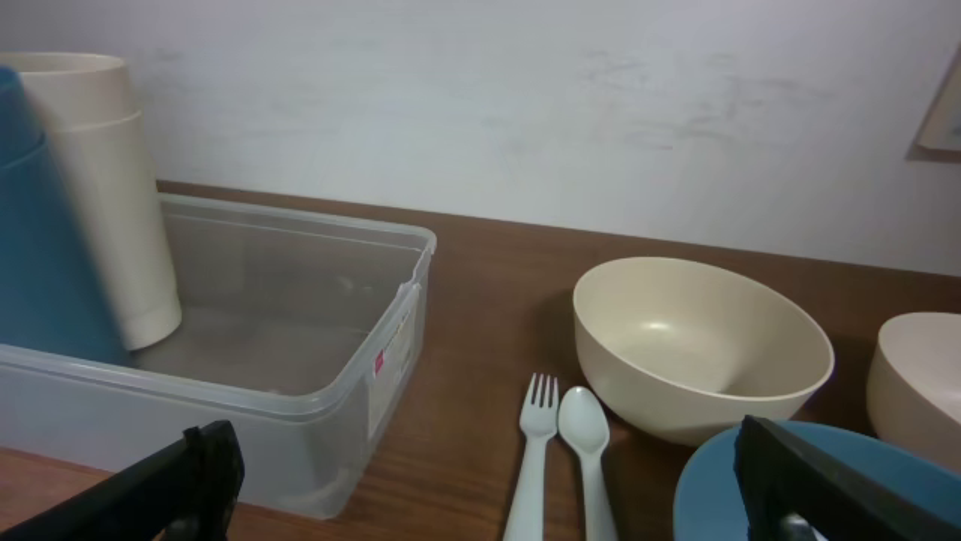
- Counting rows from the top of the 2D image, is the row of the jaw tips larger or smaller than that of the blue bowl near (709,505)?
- The row number is smaller for the jaw tips.
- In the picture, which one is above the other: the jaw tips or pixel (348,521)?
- The jaw tips appear above pixel (348,521) in the picture.
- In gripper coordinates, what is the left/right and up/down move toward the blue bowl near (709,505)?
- Move 10.9 cm right and 12.4 cm down.
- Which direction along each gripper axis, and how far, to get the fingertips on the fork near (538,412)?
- Move the gripper 4.1 cm right, 15.4 cm down and 18.8 cm forward.
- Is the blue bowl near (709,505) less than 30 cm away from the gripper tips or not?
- Yes.
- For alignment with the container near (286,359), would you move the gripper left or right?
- Easy: left.
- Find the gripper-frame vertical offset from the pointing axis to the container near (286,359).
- Go 14.7 cm down.
